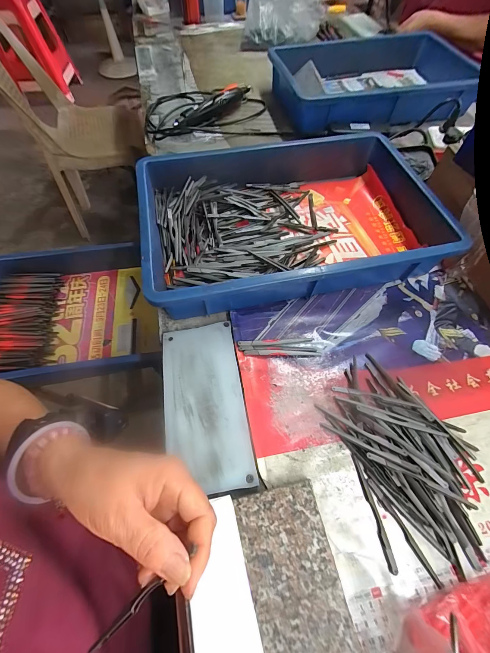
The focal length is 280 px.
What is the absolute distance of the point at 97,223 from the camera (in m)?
1.48

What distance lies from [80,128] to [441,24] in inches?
53.91

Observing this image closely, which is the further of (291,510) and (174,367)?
(174,367)

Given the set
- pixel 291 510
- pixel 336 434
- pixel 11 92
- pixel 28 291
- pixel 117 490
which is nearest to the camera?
pixel 117 490

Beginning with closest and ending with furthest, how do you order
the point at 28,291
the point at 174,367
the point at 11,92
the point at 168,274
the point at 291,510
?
the point at 291,510, the point at 174,367, the point at 168,274, the point at 28,291, the point at 11,92

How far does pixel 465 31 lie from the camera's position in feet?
2.75

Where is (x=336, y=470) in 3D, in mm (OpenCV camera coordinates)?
(101, 159, 303)

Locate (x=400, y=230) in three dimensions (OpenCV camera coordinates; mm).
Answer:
(263, -162, 466)

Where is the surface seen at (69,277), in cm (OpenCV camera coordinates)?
(-40.8, -11.3, 63.9)

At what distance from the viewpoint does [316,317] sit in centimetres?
38.9

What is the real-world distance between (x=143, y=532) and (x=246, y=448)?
0.15 m

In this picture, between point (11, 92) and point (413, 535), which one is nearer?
point (413, 535)

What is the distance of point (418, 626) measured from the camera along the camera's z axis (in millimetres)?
234

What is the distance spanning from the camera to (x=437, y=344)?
1.228 feet

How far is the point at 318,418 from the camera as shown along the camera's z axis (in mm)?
326

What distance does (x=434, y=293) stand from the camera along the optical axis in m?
0.41

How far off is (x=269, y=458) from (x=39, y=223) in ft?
5.54

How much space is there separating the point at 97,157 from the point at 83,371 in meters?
0.91

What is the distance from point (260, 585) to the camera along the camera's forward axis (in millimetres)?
239

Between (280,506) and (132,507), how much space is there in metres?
0.15

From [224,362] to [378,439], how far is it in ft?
0.64

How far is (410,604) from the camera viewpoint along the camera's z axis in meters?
0.25

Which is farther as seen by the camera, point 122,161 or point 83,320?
point 122,161
